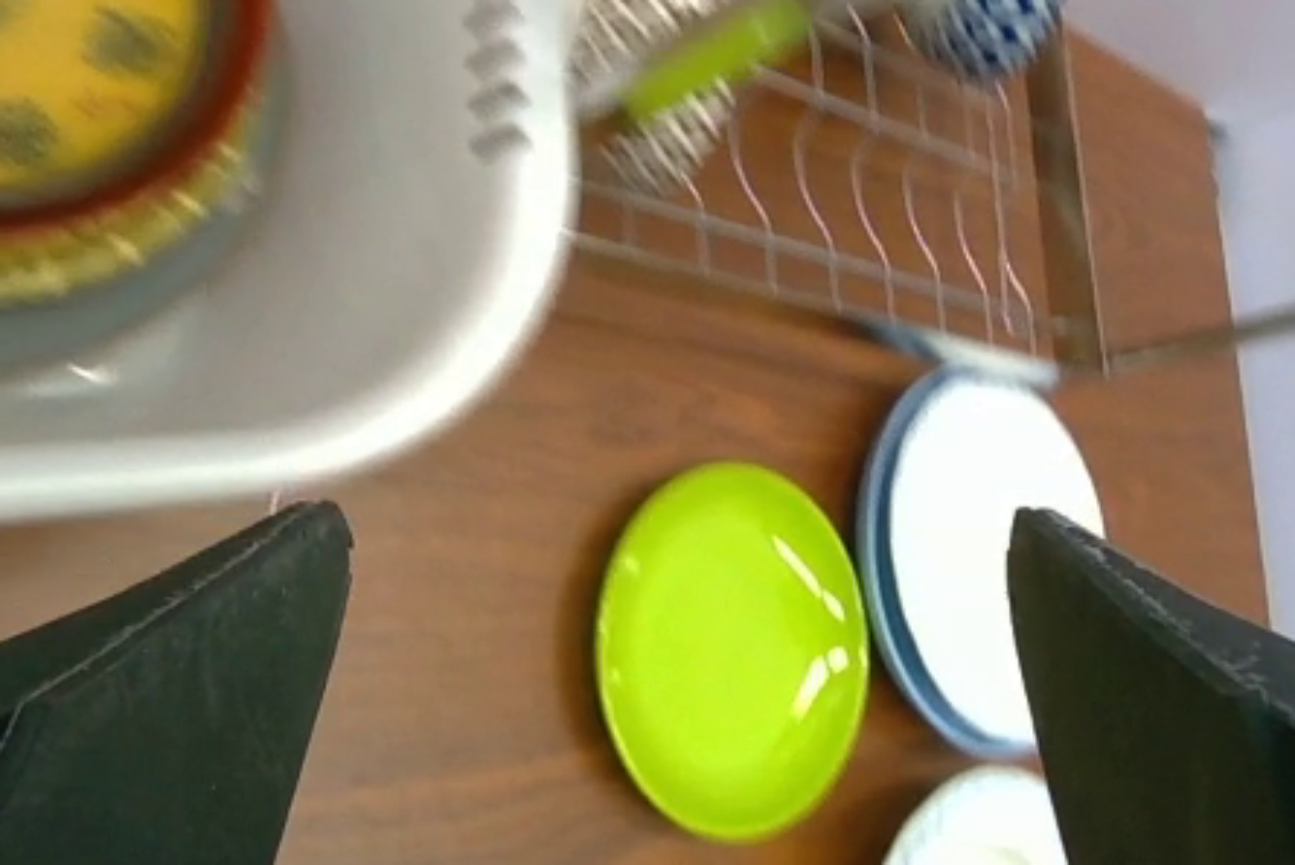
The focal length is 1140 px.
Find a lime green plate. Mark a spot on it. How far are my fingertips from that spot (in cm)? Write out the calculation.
Where the fingertips would meet: at (674, 526), depth: about 14.8 cm
Lime green plate: at (728, 621), depth: about 48.4 cm
Forward = object depth - fingertip depth = 48.4 - 14.8 = 33.6 cm
Right of the fingertips: about 0.4 cm
Down from the fingertips: about 9.6 cm
Straight-line distance = sqrt(forward^2 + right^2 + down^2) = sqrt(33.6^2 + 0.4^2 + 9.6^2) = 34.9 cm
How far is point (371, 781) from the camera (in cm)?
37.7
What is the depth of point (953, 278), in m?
0.612
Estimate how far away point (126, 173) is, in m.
0.296
